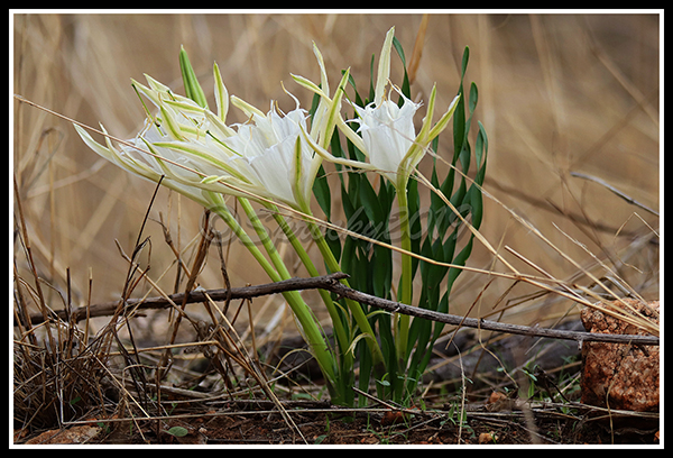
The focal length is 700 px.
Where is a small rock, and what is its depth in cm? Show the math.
Position in the image: (620, 363)
Edges: (615, 301), (625, 409)
Size in pixels = sqrt((625 - 615)^2 + (409 - 301)^2) = 108 px
Actual size: about 9.7 cm
Depth = focal length * actual size / size in pixels = 700 * 9.7 / 108 = 62.9 cm
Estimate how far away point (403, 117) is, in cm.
58.9
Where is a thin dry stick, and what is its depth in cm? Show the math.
Position in the image: (362, 299)
Edges: (30, 317), (658, 339)
Size in pixels = sqrt((658 - 30)^2 + (339 - 317)^2) = 628 px
Actual size: about 53.7 cm
Depth = focal length * actual size / size in pixels = 700 * 53.7 / 628 = 59.9 cm
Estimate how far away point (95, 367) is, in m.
0.643
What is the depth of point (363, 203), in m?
0.657
